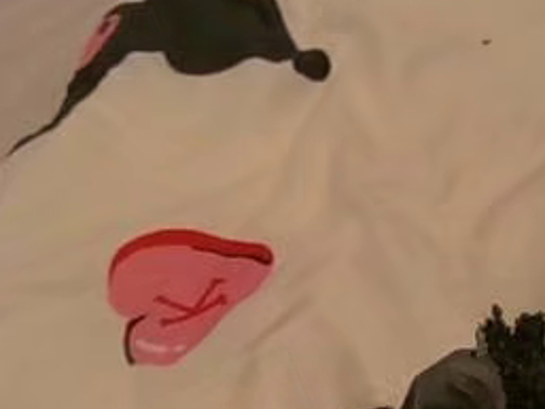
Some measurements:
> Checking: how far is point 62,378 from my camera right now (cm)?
32.6 centimeters
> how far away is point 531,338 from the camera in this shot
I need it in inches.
3.6 inches
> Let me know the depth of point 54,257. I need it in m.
0.376 meters
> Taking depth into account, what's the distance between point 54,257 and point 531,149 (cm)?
20.3 centimeters
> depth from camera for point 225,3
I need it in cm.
48.4 centimeters
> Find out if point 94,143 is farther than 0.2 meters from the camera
yes
